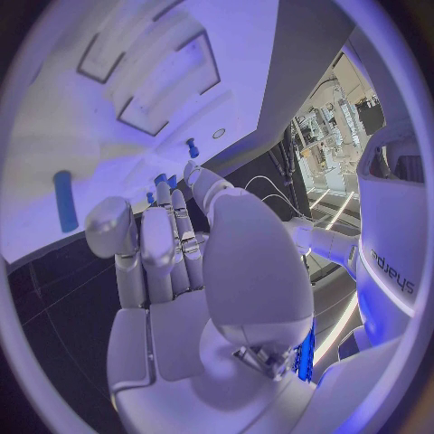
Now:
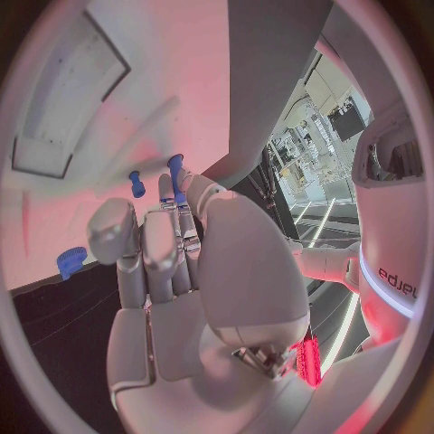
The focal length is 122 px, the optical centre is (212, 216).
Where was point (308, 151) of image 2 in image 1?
[332, 136]
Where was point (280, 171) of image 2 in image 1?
[301, 151]
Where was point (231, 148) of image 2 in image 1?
[258, 125]
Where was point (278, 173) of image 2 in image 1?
[299, 152]
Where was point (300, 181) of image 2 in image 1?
[321, 165]
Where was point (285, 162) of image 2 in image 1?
[307, 142]
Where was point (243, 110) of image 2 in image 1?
[272, 99]
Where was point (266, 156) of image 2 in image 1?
[288, 134]
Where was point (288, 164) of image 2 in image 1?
[311, 145]
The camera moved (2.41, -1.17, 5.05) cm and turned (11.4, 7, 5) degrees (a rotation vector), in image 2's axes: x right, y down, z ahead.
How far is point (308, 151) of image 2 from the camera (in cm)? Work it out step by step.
Same point in image 1: (332, 136)
Lens distortion: too large to triangulate
Depth by eye ≈ 245.2 cm
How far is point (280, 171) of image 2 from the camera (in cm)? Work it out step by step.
Same point in image 1: (301, 151)
Lens distortion: too large to triangulate
Depth by eye ≈ 280.4 cm
